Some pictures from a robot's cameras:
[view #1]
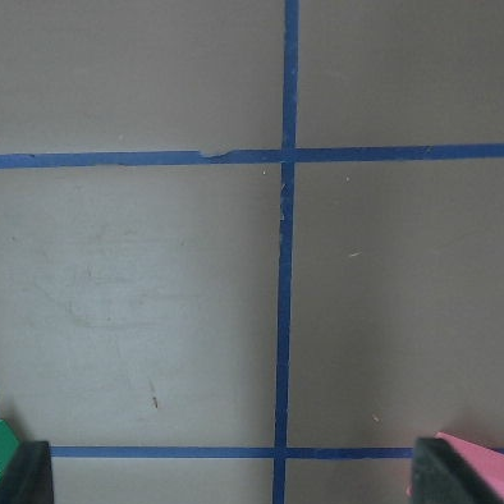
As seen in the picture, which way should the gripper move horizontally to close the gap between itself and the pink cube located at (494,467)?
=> right
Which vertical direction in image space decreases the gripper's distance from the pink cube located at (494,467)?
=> down
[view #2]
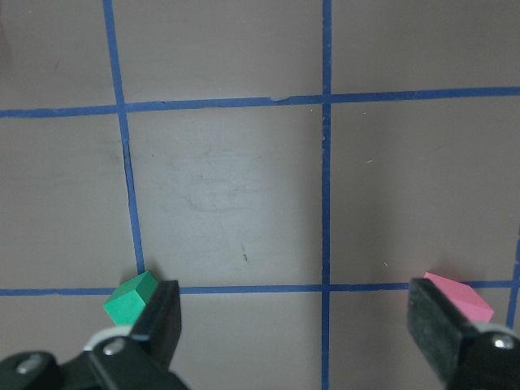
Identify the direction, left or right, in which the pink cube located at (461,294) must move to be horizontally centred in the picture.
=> left
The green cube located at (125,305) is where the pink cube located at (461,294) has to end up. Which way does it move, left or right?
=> left
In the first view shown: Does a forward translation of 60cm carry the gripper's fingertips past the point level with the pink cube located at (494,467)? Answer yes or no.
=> yes
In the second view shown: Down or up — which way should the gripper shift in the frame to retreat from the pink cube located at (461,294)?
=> up
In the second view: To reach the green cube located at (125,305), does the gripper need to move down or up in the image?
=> down
